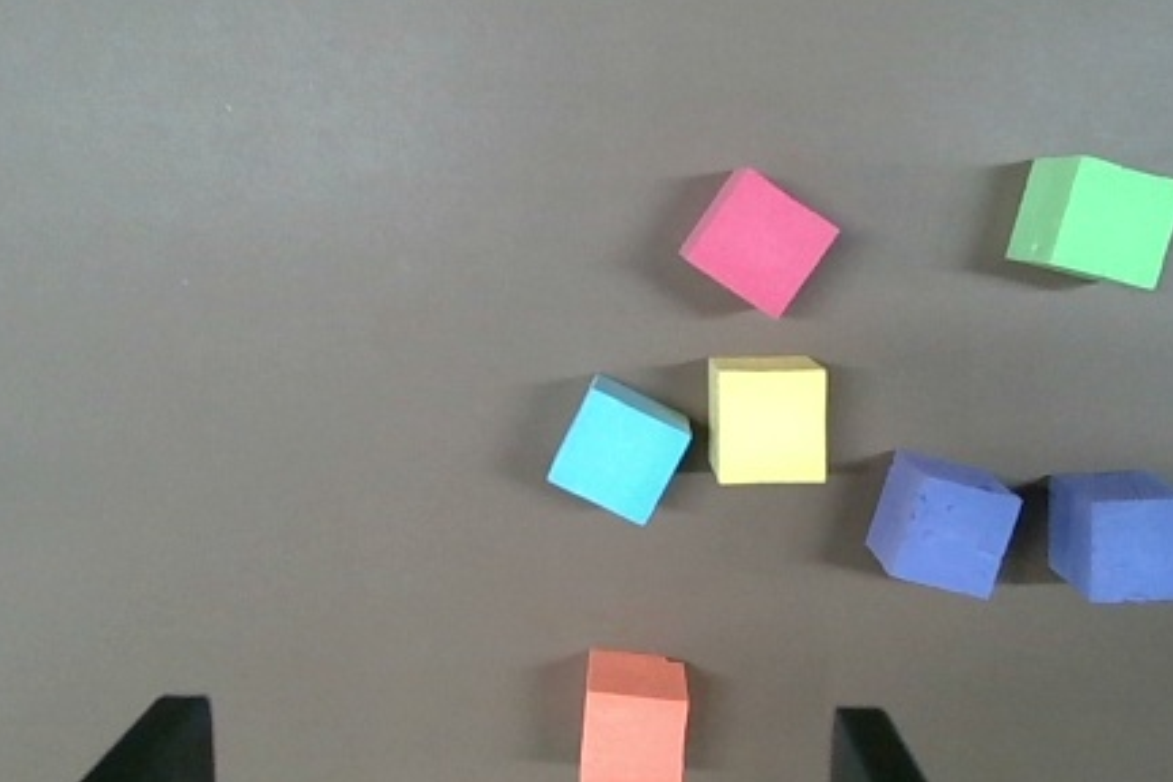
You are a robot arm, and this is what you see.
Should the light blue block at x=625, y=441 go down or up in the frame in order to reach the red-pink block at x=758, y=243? up
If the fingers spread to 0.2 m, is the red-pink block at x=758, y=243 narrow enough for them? yes
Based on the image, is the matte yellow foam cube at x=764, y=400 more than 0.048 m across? yes
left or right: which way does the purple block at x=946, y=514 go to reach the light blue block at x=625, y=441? left
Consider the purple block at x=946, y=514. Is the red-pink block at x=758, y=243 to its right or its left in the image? left
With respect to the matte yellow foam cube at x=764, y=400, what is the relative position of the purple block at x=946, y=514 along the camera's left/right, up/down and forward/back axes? 0.104 m to the right, then 0.065 m down, then 0.010 m forward
